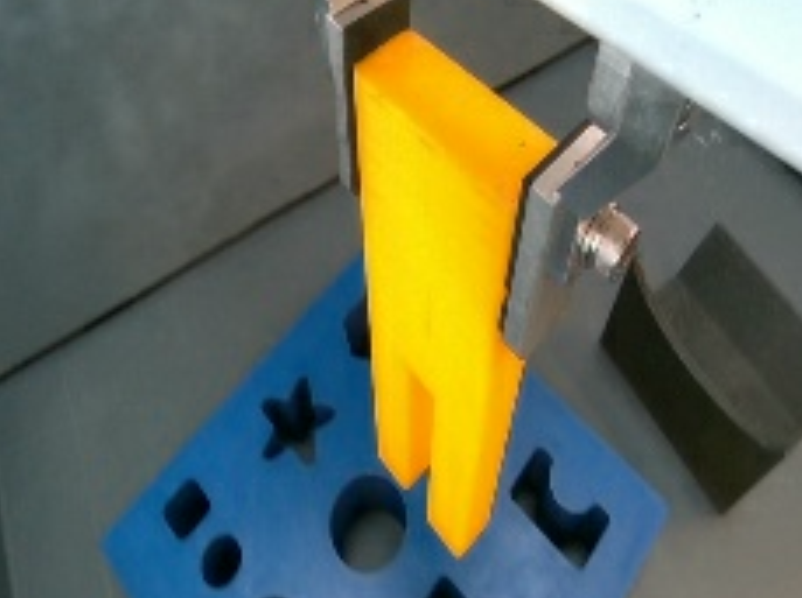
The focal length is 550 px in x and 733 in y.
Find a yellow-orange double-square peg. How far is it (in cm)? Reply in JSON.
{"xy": [443, 162], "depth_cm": 12.6}
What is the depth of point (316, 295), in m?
0.430
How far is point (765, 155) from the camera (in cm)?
47.8
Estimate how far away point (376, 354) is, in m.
0.205
